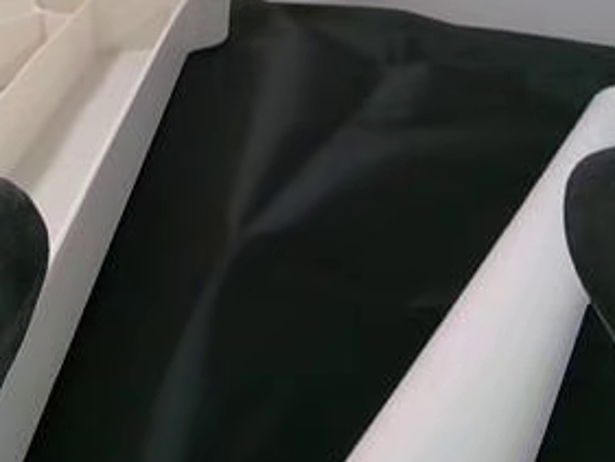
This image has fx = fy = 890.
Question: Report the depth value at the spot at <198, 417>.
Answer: around 21.9 centimetres

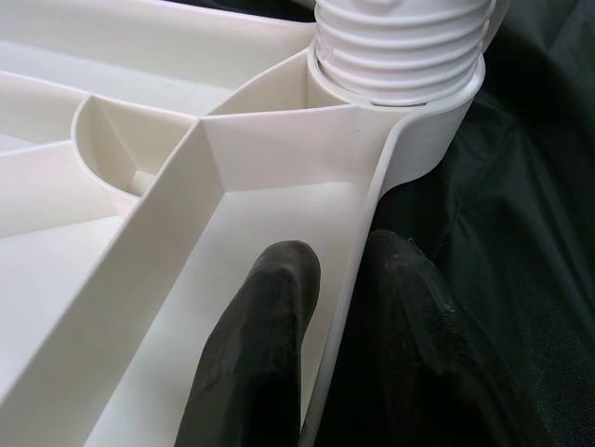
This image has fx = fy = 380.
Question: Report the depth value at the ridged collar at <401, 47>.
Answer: around 10.4 centimetres

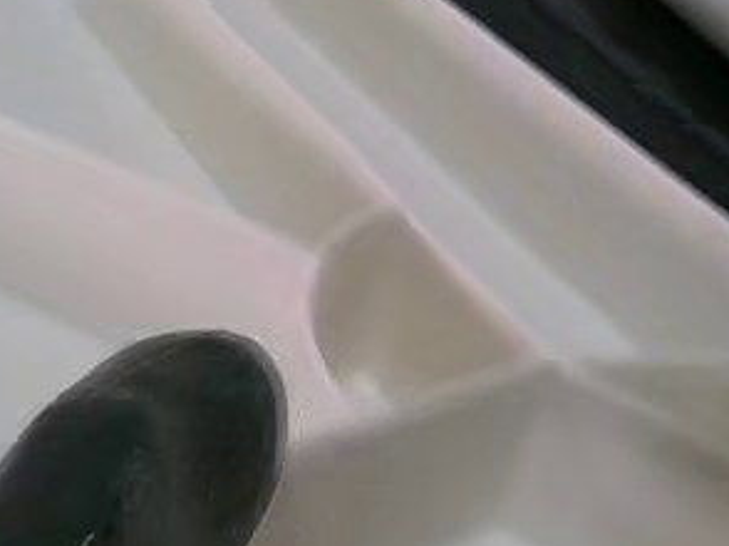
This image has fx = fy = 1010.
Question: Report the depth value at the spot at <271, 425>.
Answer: around 10.3 centimetres

